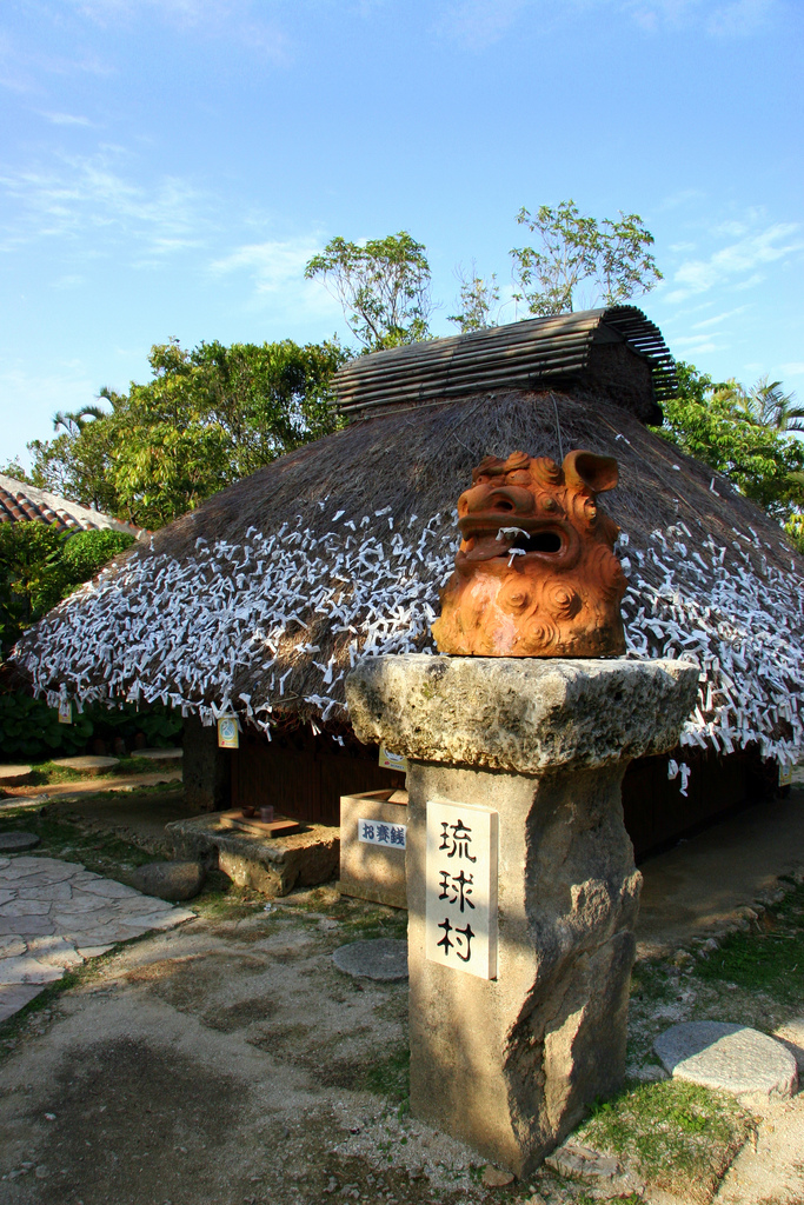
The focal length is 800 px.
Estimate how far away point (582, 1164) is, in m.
2.783
